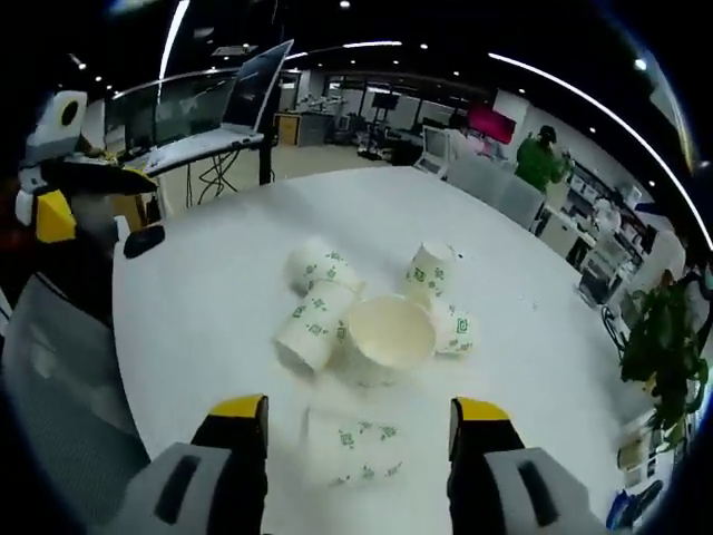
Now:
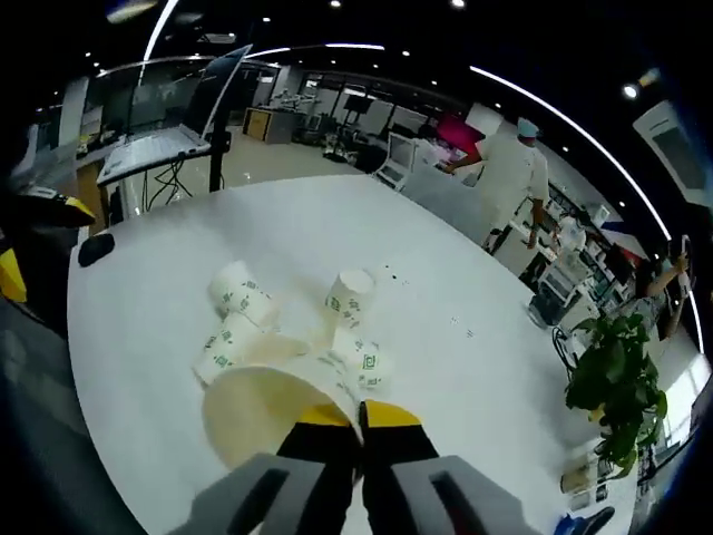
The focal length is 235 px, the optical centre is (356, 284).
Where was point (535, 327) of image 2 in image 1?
[586, 306]
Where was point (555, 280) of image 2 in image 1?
[596, 265]
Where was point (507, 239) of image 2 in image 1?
[547, 225]
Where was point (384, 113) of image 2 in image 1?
[412, 108]
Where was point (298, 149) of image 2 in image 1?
[331, 150]
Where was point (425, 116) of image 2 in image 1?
[451, 108]
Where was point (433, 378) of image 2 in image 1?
[510, 349]
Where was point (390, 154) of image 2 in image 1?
[426, 147]
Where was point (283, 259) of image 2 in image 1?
[353, 239]
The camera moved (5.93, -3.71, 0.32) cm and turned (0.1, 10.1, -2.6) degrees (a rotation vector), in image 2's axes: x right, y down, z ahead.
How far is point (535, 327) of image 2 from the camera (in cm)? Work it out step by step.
Match in image 1: (586, 306)
Lens distortion: too large to triangulate
Depth by eye ~ 59.9 cm
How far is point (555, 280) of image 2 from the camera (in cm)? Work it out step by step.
Match in image 1: (596, 265)
Lens distortion: too large to triangulate
Depth by eye ~ 187.3 cm
